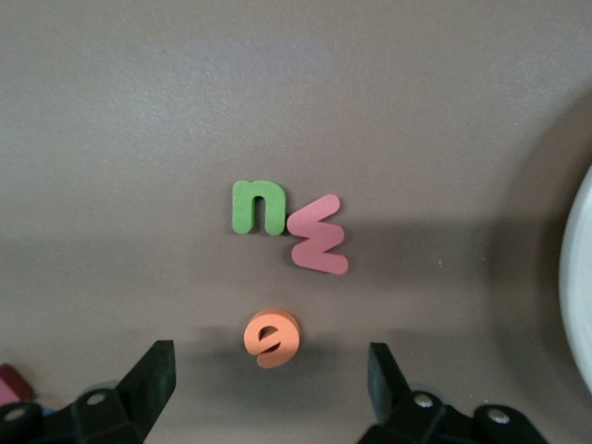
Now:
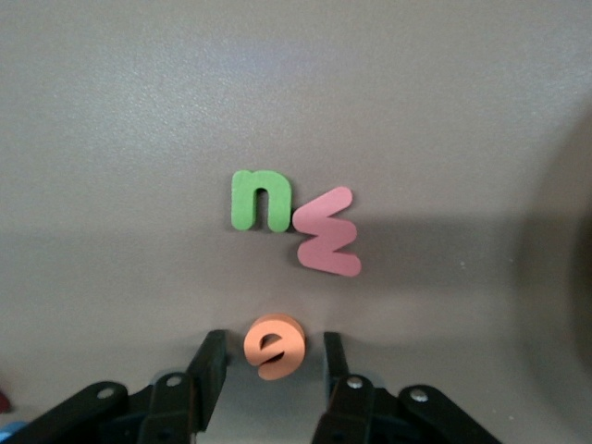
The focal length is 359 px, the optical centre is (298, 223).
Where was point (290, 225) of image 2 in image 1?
[285, 228]
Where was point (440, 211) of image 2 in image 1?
[419, 215]
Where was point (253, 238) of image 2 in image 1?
[252, 240]
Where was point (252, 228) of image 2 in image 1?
[250, 232]
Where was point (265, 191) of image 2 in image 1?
[262, 198]
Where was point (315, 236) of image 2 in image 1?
[307, 238]
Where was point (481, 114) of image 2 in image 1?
[454, 128]
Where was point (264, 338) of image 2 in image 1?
[262, 330]
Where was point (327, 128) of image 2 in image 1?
[318, 141]
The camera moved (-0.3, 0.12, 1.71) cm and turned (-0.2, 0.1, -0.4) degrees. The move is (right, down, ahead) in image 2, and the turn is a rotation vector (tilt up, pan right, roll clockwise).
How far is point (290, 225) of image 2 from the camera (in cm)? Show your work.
Match in image 1: (285, 228)
Lens distortion: small
Corrected for the turn = (285, 228) rotated by (0.2, -0.1, 0.4) degrees = (284, 227)
Disparity in x = 284 - 290 = -6 px, too small to triangulate
Depth by eye ~ 14.9 cm
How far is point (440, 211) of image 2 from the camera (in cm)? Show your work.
Match in image 1: (419, 215)
Lens distortion: small
Corrected for the turn = (419, 215) rotated by (0.2, -0.1, 0.4) degrees = (418, 215)
Disparity in x = 418 - 440 = -22 px
Pixels from centre = 418 - 298 = 120 px
Depth = (focal length * move right - pixels from centre * move ahead) / disparity = (359 * (-0.3) - 120 * 1.71) / (-22) = (-107.7 - 205.2) / (-22) = -312.9 / (-22) = 14.2 cm
